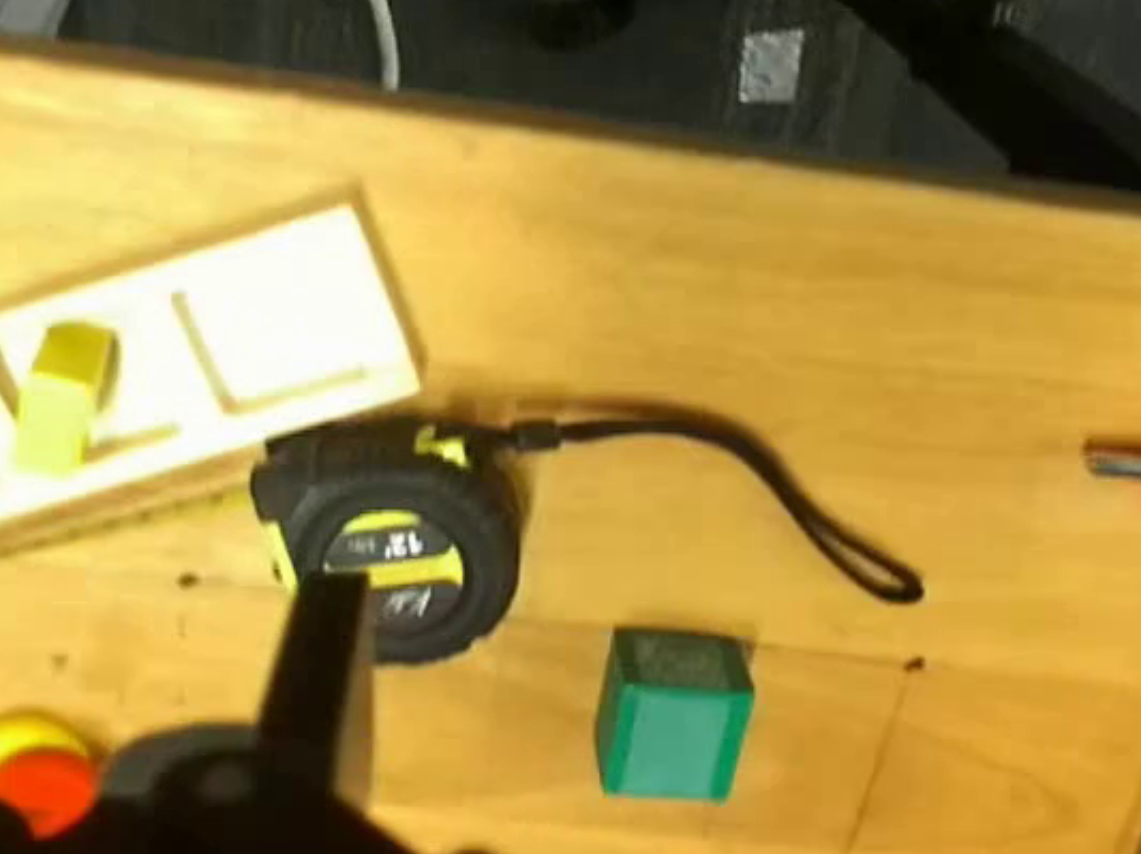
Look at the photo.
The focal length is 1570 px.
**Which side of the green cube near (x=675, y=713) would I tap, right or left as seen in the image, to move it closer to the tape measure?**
Right.

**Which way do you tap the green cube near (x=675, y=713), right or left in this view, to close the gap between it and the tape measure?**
Left.

